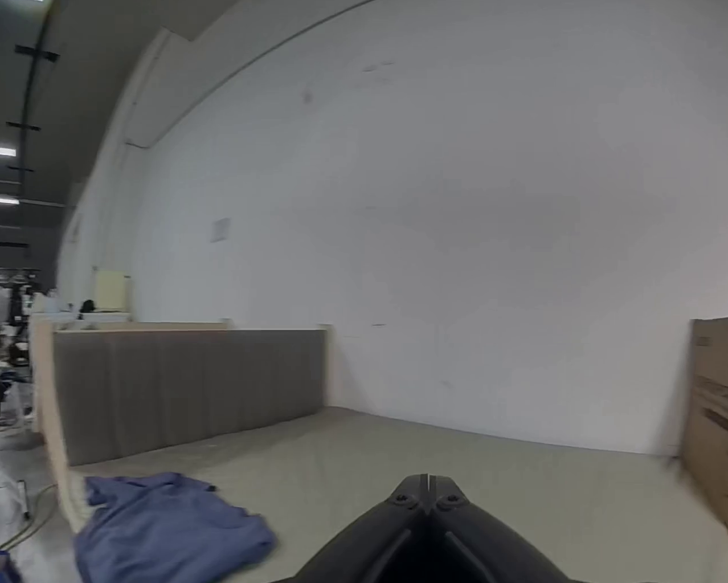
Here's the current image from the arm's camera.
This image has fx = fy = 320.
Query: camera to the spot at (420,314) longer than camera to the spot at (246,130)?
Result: No
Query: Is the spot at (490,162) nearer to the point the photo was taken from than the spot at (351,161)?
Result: Yes
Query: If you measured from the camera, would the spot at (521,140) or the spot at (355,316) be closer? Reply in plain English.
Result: Looking at the spot at (521,140) and the spot at (355,316), what sits nearer the lens is the spot at (521,140).
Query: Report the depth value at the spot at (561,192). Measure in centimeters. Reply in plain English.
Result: From the viewpoint of this photo, the spot at (561,192) is 104cm away.
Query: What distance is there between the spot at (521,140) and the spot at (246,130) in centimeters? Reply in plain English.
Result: The distance separating the spot at (521,140) and the spot at (246,130) is roughly 198cm.
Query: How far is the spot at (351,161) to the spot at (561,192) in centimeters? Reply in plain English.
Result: A string stretched from the spot at (351,161) to the spot at (561,192) would measure 102cm.
